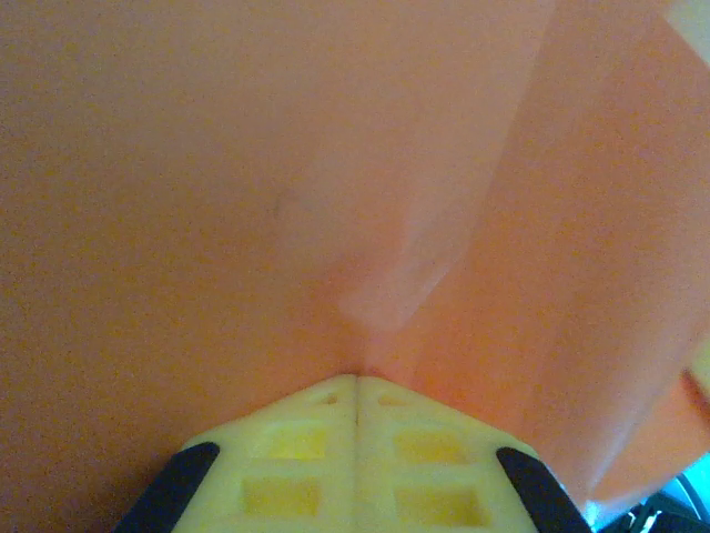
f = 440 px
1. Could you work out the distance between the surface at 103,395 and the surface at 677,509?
14.5 inches
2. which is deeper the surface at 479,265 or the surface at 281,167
The surface at 479,265
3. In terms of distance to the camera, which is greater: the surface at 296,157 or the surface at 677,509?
The surface at 677,509
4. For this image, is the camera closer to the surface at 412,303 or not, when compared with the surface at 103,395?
No
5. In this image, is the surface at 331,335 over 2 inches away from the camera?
Yes
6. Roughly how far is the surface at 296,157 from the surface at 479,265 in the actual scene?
2.5 inches
